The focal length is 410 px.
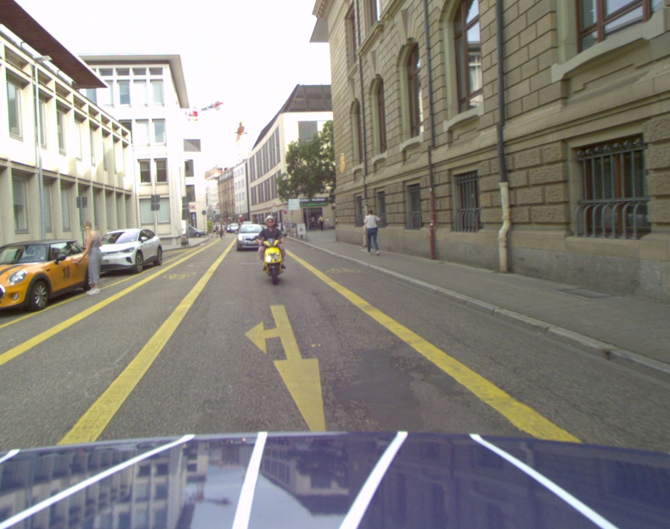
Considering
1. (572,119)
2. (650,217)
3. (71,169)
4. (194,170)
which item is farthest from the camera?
(194,170)

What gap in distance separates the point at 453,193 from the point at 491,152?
2.31m

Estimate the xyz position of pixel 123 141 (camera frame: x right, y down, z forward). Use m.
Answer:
(-14.74, -8.47, 25.98)

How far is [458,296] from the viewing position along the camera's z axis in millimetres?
8756

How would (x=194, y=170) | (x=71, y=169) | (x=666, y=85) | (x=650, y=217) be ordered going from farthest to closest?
(x=194, y=170) > (x=71, y=169) > (x=650, y=217) > (x=666, y=85)

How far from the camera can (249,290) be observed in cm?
1004

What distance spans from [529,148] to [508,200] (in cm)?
119

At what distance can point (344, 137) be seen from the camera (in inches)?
949

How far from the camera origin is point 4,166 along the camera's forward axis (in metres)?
12.6

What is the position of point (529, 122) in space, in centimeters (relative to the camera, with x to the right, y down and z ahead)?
(389, -296, 912)

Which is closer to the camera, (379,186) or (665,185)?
(665,185)

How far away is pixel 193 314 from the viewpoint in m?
7.49

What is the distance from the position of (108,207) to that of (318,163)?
28619 mm

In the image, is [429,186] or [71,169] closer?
[429,186]

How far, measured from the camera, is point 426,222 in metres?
14.2

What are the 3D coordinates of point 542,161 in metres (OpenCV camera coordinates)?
(3.96, -2.07, 8.84)

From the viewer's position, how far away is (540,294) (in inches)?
333

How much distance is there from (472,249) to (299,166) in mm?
42137

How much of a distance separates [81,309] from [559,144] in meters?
10.1

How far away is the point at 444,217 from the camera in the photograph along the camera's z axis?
13019mm

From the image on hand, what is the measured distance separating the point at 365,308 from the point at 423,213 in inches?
277

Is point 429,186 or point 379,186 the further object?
point 379,186

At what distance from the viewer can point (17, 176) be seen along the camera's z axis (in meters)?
13.9
